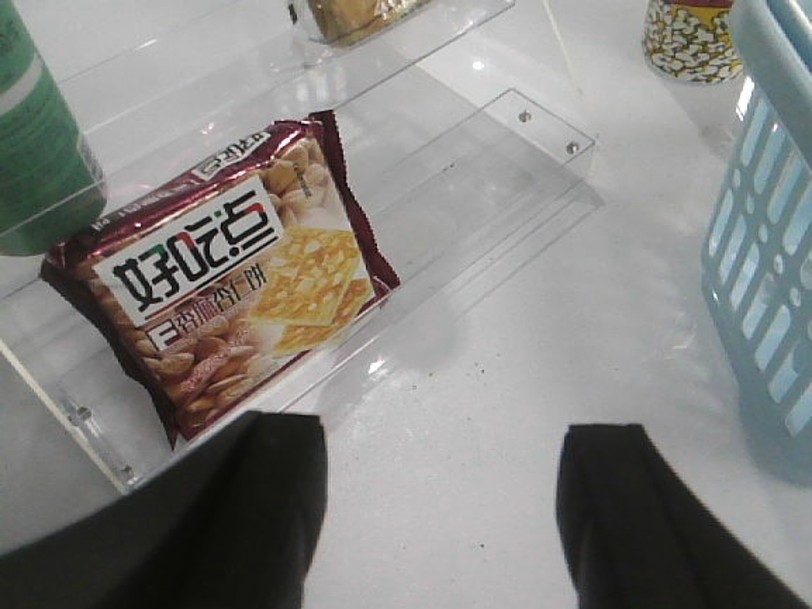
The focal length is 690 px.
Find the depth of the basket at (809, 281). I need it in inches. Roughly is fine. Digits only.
12
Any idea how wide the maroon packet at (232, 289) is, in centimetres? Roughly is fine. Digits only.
14
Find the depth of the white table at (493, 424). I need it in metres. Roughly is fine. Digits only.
0.38
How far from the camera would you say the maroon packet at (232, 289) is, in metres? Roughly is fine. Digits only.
0.33
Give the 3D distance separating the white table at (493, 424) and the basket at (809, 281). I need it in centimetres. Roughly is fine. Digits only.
17
